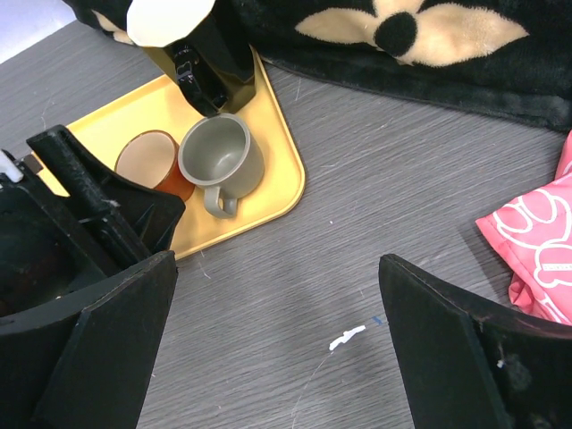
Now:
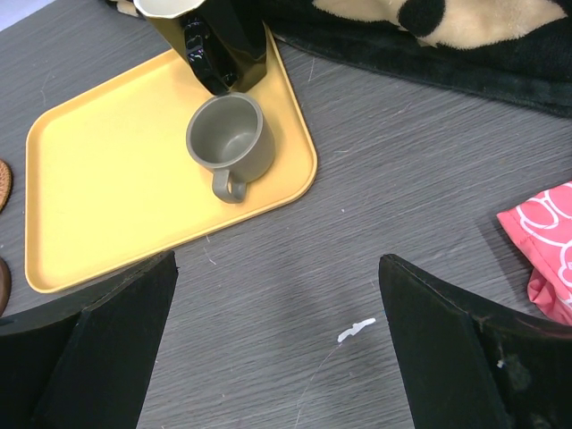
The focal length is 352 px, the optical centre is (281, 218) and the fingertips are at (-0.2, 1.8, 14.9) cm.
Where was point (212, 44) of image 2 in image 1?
[202, 69]
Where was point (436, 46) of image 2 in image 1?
[412, 65]
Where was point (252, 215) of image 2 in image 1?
[244, 230]
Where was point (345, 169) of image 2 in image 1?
[332, 182]
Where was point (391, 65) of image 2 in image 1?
[373, 83]
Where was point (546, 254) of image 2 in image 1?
[522, 257]
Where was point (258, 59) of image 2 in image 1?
[247, 81]
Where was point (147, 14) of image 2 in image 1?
[140, 44]
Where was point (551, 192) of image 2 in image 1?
[525, 198]
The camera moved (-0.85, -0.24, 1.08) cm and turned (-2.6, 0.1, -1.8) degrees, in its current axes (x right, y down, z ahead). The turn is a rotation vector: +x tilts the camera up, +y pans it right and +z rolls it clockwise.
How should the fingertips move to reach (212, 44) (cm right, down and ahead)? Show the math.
In image 1: (202, 69)
Lens distortion: small
Without the rotation = (202, 69) rotated by (2.6, -0.1, 1.8) degrees = (205, 47)
Parallax in x = 205 − 212 = -7 px, too small to triangulate
Estimated depth ≈ 26.2 cm
Right of the camera ≈ -5.2 cm
Down from the camera ≈ -13.1 cm
From the fingertips = (right, down, depth) − fingertips = (-5.2, -13.1, 26.2) − (-0.2, 1.8, 14.9) = (-5.0, -14.9, 11.3) cm
If I closed now, would that point be between the fingertips? no
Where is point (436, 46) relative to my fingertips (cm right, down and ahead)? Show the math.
In image 1: (412, 65)
Lens distortion: small
Without the rotation = (412, 65) rotated by (2.6, -0.1, 1.8) degrees = (419, 50)
Parallax in x = 419 − 436 = -17 px
Pixels from centre = 419 − 281 = 138 px
Depth = (focal length × move right − pixels from centre × move ahead) / parallax = (352 × (-0.85) − 138 × 1.08) / (-17) = (-299.2 − 149.04) / (-17) = -448.24 / (-17) = 26.4 cm
Right of the camera ≈ 11.8 cm
Down from the camera ≈ -13.0 cm
From the fingertips = (right, down, depth) − fingertips = (11.8, -13.0, 26.4) − (-0.2, 1.8, 14.9) = (12.0, -14.8, 11.5) cm
If I closed now, would that point be between the fingertips? no
